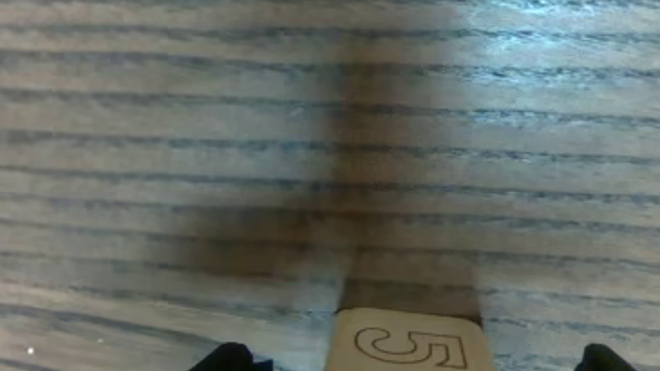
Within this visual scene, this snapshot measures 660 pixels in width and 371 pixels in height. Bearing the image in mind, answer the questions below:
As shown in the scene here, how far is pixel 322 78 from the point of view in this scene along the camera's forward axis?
0.366ft

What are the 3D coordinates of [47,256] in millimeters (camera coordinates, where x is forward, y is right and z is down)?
(124, -55, 14)

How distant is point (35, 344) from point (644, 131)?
0.423 ft

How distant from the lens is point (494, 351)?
117mm

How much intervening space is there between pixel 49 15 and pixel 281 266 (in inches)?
2.52

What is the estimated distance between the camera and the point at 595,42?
0.104 meters

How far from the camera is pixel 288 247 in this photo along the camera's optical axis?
118 millimetres

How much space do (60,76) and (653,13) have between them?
113mm

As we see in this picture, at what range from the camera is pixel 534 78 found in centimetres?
10.7

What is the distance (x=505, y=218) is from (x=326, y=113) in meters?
0.040

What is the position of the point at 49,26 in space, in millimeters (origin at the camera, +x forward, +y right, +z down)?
(116, -52, -30)

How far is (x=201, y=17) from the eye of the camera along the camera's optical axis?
112 mm

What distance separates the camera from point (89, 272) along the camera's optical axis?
0.406ft

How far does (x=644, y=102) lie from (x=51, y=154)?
115 mm

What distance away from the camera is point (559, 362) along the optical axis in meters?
0.116

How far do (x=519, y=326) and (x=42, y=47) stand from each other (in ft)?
0.351

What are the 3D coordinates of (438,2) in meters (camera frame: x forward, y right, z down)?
(0.107, 0.020, -0.034)

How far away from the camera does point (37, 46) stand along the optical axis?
11.7cm
